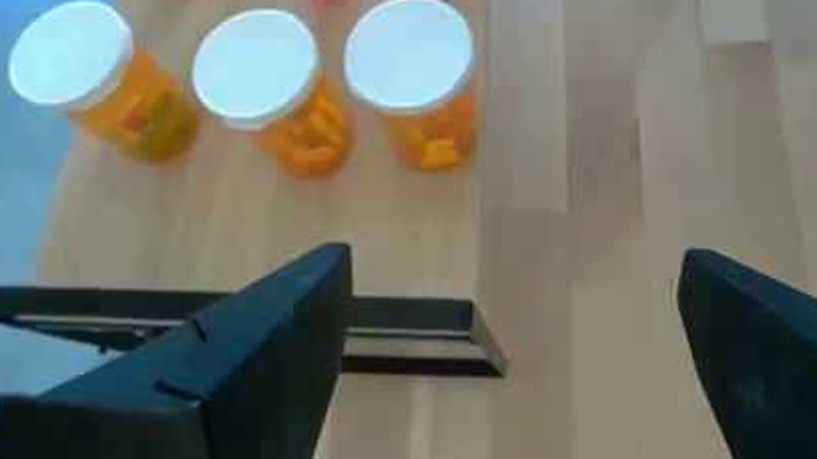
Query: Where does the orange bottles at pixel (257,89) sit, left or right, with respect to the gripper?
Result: left
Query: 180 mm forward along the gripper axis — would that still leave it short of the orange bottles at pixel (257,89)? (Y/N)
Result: N
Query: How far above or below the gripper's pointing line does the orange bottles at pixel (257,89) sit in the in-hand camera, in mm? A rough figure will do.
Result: up by 1
